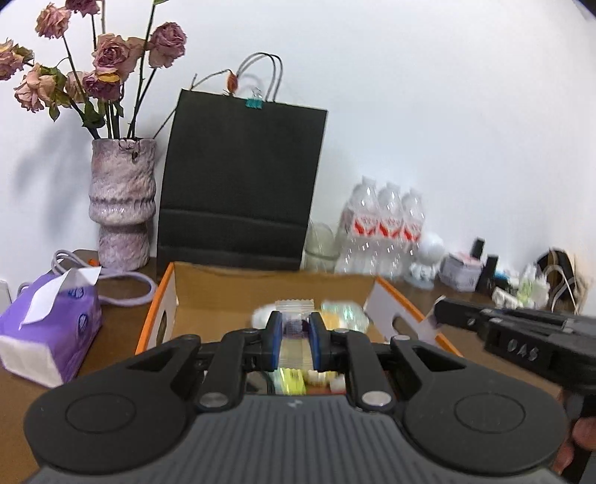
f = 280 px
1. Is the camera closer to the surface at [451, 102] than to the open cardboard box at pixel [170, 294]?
no
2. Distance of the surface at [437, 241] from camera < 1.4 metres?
yes
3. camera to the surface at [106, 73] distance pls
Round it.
Depth: 0.24 metres.
